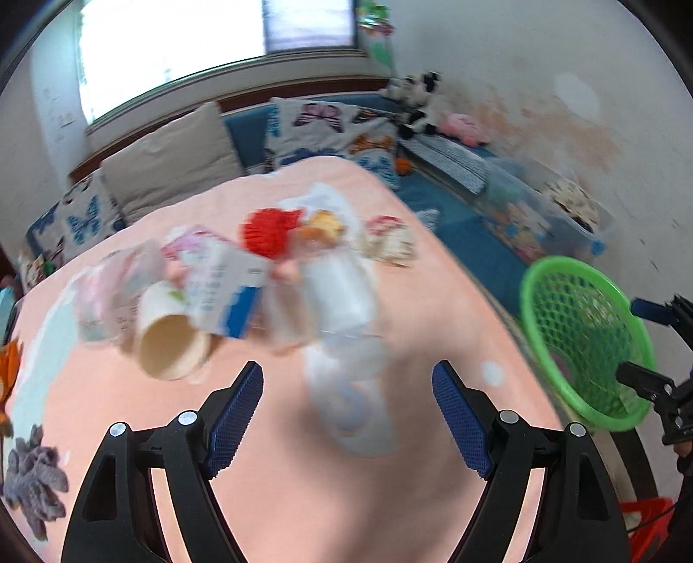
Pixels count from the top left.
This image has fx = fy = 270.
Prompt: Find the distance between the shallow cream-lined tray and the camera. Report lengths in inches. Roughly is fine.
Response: No shallow cream-lined tray in view, so I can't say.

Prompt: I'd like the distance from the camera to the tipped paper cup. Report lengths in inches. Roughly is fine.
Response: It's 8 inches away.

